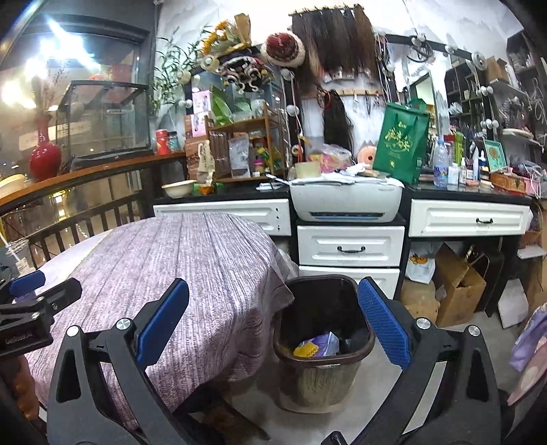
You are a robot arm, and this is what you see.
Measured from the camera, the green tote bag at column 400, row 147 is 68 cm away.
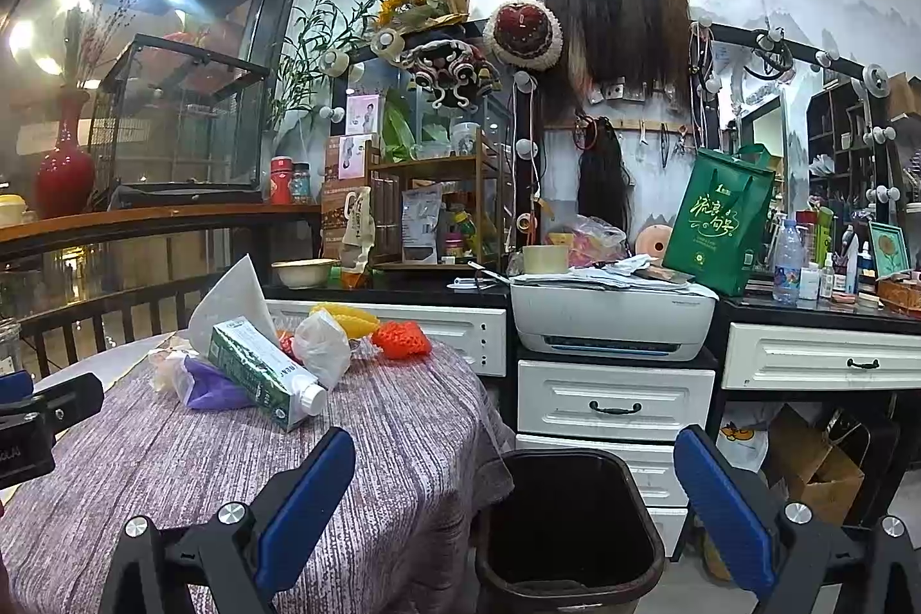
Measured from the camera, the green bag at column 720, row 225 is 77 cm away.
